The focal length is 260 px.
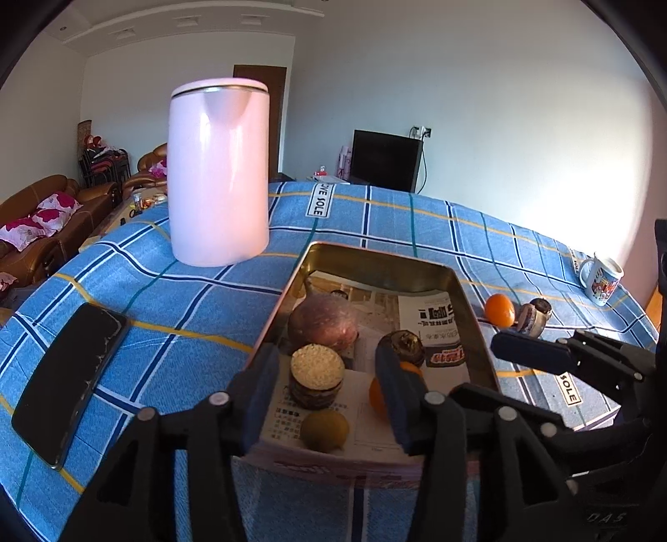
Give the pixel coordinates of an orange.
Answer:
[377, 396]

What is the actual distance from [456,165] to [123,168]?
401.4 cm

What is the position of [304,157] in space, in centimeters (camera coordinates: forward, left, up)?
(331.3, 31.3, 181.8)

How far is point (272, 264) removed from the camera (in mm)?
300

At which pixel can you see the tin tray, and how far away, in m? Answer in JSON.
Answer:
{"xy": [477, 335], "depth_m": 0.164}

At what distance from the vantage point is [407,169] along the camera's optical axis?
5.002ft

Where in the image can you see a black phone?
(69,384)

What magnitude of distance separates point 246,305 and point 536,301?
36.0 centimetres

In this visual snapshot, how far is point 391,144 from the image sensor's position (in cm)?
157.7

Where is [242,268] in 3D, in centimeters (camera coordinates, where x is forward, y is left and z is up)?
(28.6, 9.7, 2.0)

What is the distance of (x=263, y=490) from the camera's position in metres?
0.10

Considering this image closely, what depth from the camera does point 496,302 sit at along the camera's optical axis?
23.3 cm

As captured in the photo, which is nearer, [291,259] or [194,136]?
[194,136]

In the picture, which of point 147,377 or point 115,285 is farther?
point 115,285

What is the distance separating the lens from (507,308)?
0.745 ft

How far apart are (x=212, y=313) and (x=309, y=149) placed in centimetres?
343.4

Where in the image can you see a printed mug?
(603, 280)

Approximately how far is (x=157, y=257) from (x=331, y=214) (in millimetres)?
269

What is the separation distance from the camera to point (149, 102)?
2343 mm

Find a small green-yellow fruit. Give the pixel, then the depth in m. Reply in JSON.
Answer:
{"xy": [324, 430], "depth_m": 0.121}

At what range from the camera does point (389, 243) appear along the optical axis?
1.218 ft

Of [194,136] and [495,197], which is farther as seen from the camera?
[495,197]
